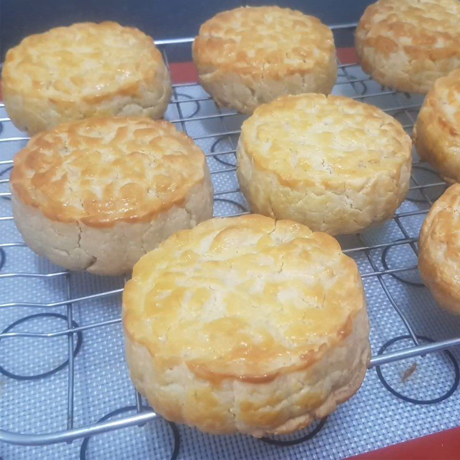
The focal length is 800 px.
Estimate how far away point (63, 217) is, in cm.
27.6
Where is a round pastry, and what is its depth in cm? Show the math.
Location: (245, 327)
Edge pixels: (125, 327), (368, 325)
Size in the image = sqrt((368 - 125)**2 + (327 - 325)**2) = 243 px
Real size ~ 7.4 cm
Depth = focal length * real size / size in the image = 800 * 7.4 / 243 = 24.4 cm
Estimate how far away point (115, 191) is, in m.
0.284
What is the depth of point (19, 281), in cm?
30.9
